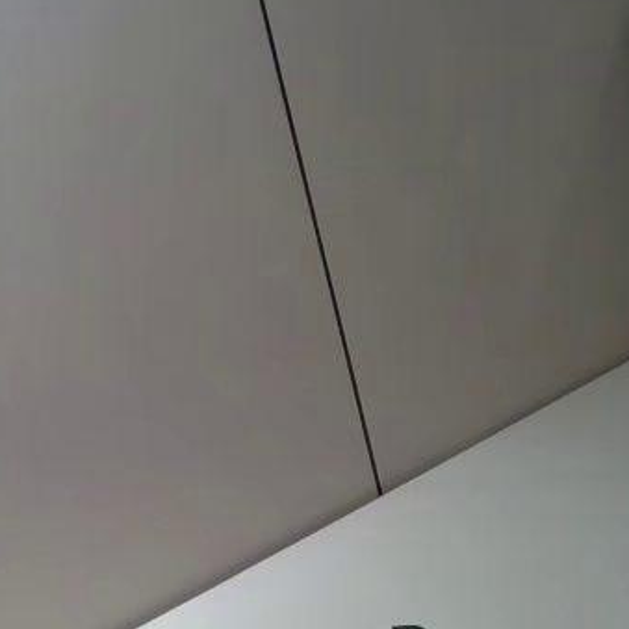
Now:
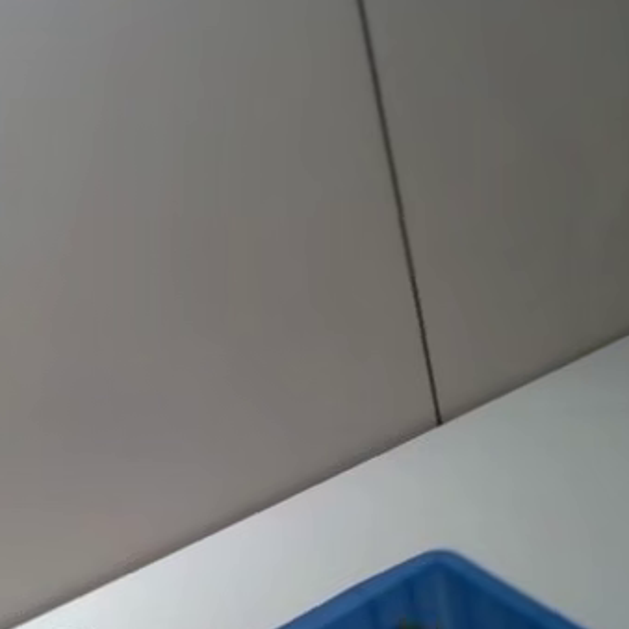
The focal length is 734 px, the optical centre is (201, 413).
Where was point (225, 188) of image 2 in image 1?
[156, 269]
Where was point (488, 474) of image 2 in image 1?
[428, 545]
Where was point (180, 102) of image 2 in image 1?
[109, 188]
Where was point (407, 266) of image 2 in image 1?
[340, 339]
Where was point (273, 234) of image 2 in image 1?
[206, 313]
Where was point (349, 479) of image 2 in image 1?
[292, 554]
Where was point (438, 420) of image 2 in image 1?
[379, 490]
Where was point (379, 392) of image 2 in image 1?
[318, 464]
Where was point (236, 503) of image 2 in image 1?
[178, 584]
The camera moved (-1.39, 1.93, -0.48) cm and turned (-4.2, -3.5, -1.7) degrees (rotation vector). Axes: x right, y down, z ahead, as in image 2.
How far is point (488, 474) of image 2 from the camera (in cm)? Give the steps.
In image 1: (428, 545)
Lens distortion: small
Corrected for the turn = (428, 545) rotated by (4.2, 3.5, 1.7) degrees = (472, 500)
Shift in y = 500 - 474 = 26 px
Pixels from centre = 500 - 413 = 87 px
Depth = (focal length * move down - pixels from centre * move ahead) / shift = (734 * 1.93 - 87 * (-0.48)) / 26 = (1416.62 - (-41.76)) / 26 = 1458.38 / 26 = 56.1 cm
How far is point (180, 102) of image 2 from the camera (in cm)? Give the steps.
In image 1: (109, 188)
Lens distortion: small
Corrected for the turn = (109, 188) rotated by (4.2, 3.5, 1.7) degrees = (160, 127)
Shift in y = 127 - 102 = 25 px
Pixels from centre = 127 - 413 = -286 px
Depth = (focal length * move down - pixels from centre * move ahead) / shift = (734 * 1.93 - (-286) * (-0.48)) / 25 = (1416.62 - 137.28) / 25 = 1279.34 / 25 = 51.2 cm
